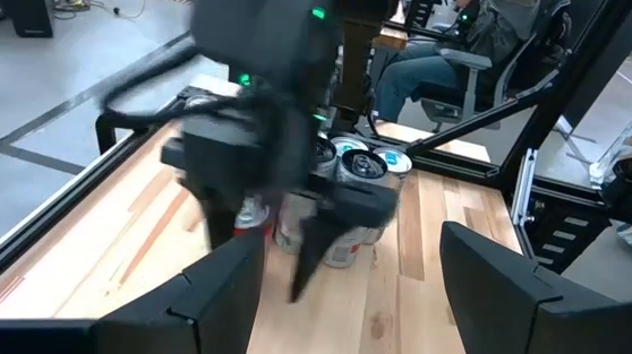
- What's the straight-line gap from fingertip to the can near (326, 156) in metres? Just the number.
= 0.313
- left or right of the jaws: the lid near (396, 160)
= right
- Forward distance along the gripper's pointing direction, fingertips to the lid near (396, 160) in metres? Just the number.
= 0.360
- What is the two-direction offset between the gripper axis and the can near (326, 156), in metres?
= right 0.007 and down 0.062
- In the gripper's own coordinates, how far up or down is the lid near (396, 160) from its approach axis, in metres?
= down 0.082
